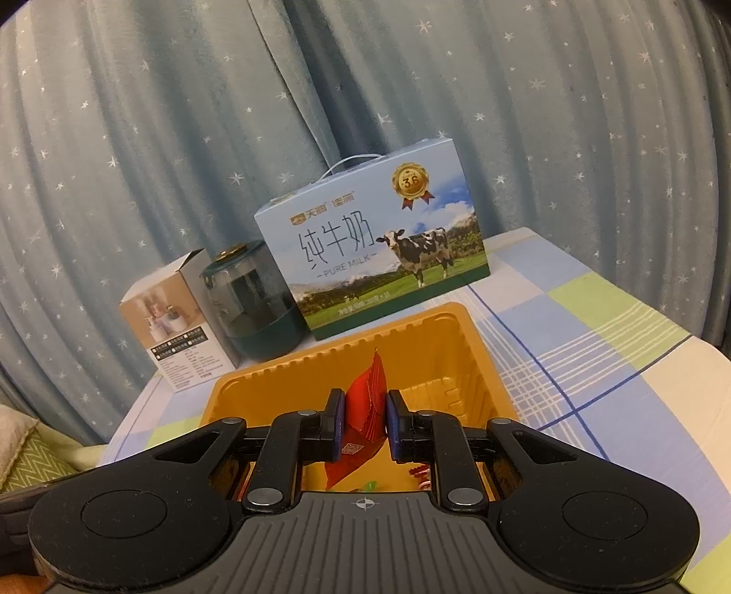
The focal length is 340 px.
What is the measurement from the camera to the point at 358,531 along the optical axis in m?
0.048

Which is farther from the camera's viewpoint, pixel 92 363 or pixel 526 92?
pixel 92 363

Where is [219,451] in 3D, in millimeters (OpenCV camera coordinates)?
(-35, 32, 72)

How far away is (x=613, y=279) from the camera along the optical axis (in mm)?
802

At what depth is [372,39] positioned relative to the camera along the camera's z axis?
455 mm

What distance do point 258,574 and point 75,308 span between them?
0.959m

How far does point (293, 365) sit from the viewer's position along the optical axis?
33.1 cm

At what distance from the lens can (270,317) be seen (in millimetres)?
463

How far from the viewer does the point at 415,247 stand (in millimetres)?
443

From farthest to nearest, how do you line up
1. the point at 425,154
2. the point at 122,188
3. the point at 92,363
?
1. the point at 92,363
2. the point at 122,188
3. the point at 425,154

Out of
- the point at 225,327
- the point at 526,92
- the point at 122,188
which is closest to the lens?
the point at 225,327

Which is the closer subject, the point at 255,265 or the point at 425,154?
the point at 425,154

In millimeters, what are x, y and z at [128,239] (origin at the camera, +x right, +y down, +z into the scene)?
(-518, -168, 603)

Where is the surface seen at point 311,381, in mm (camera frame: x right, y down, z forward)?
(-54, 65, 336)

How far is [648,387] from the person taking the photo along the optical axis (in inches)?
8.48

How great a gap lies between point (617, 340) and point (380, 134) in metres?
0.478

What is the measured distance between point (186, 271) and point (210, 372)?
165 mm

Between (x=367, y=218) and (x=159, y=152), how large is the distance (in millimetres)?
468

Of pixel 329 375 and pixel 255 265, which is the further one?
pixel 255 265

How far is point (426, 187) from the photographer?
0.408 m

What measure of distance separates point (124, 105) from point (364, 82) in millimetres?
483

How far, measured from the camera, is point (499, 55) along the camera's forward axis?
0.474 meters

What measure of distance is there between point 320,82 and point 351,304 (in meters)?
0.403
